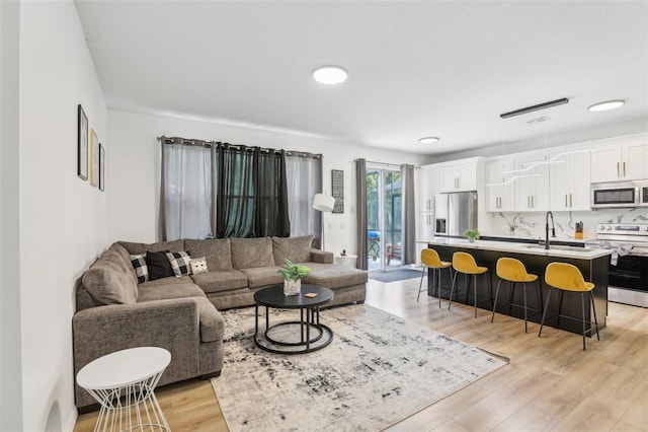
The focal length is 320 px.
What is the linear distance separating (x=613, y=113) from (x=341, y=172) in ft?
13.8

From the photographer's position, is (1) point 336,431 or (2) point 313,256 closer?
(1) point 336,431

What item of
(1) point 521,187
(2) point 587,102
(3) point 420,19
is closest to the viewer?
(3) point 420,19

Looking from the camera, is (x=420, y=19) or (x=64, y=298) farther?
(x=420, y=19)

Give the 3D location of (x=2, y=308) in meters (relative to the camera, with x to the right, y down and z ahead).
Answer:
(-1.14, 0.33, 1.12)

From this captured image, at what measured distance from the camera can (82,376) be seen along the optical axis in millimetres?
1553

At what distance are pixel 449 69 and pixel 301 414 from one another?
3192mm

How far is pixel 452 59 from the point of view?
2.86m

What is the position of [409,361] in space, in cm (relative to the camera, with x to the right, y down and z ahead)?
(76, 128, 280)

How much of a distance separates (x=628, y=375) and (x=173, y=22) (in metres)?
4.48

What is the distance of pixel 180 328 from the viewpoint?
7.72 ft

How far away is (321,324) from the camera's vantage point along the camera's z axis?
367 cm

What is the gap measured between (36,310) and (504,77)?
13.2 feet

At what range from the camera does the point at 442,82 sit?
338 cm

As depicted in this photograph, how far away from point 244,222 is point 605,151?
5666 mm

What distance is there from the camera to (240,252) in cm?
480

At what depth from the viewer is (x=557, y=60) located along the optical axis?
2871 millimetres

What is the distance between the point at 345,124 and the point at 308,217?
1784 millimetres

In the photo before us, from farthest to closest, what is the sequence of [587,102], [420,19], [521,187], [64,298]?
[521,187] > [587,102] > [420,19] > [64,298]

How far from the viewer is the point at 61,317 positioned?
177 cm

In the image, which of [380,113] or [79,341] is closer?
[79,341]

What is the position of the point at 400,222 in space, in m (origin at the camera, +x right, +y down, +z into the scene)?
(1.76, 0.15, 7.32)

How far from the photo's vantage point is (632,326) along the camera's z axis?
12.0 feet
